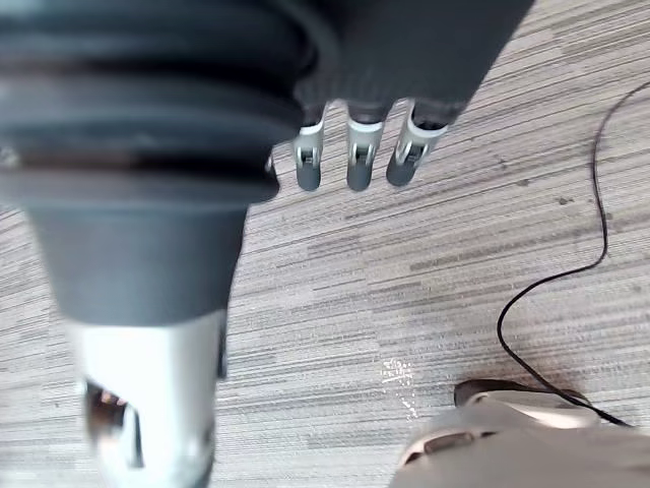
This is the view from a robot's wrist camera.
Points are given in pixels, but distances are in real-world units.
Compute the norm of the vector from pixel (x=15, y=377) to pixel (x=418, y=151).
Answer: Close to 136.7 cm.
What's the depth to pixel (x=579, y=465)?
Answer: I'd say 20.0 cm.
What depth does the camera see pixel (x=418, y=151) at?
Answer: Maybe 14.7 cm.
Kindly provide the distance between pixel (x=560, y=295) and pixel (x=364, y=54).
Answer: It comes to 57.4 cm.
